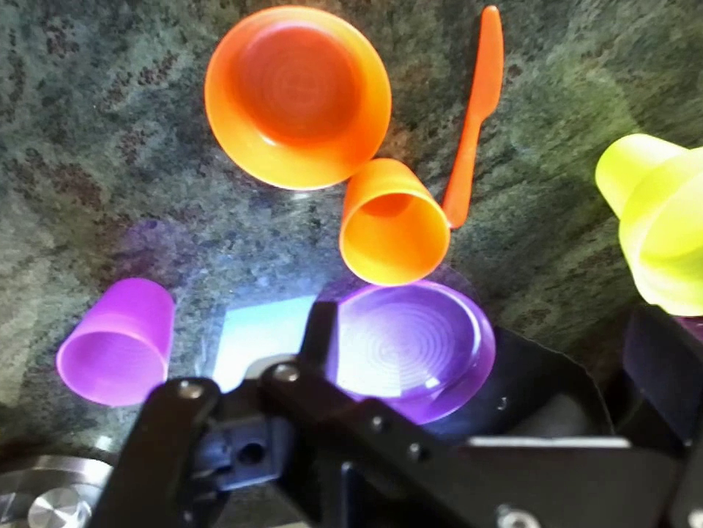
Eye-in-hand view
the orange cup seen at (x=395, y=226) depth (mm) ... 424
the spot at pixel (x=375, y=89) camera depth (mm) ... 372
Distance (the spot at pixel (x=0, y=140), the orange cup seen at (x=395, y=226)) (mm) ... 294
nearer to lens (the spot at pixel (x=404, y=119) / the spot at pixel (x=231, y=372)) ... spot at pixel (x=404, y=119)
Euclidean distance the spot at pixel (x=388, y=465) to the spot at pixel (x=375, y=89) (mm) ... 328
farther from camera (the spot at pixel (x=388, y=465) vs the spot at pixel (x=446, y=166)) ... spot at pixel (x=446, y=166)
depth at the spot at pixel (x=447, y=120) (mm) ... 415
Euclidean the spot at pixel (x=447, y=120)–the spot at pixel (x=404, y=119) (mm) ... 34
